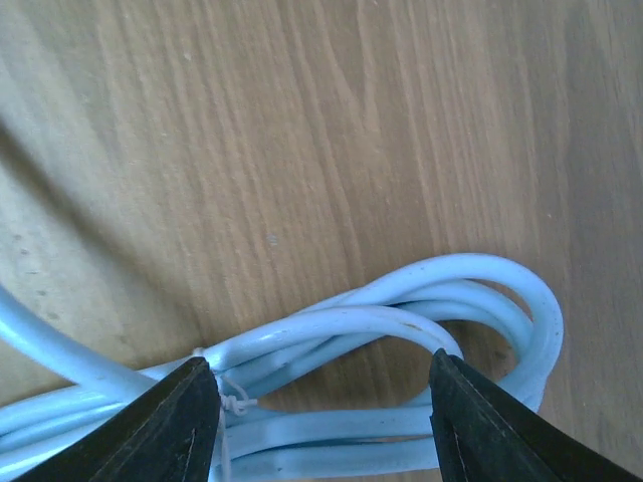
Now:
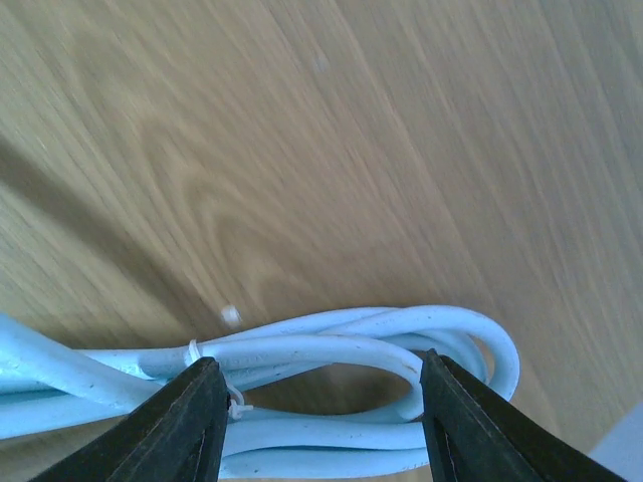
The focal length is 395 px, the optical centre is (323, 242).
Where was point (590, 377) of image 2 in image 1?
out of view
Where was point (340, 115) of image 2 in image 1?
out of view
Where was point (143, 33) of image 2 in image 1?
out of view
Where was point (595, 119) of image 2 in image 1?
out of view
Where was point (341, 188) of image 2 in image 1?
out of view
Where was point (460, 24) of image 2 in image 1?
out of view
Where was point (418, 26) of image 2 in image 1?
out of view
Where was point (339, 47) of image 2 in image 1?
out of view
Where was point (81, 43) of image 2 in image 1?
out of view
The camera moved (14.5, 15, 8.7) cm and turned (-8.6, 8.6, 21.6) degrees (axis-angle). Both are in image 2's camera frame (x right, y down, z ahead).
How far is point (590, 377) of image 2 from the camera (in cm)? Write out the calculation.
In image 1: out of view, so can't triangulate
Depth by eye ≈ 16.7 cm
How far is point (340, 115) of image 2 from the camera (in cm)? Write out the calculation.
In image 1: out of view, so can't triangulate
Depth by eye ≈ 11.0 cm
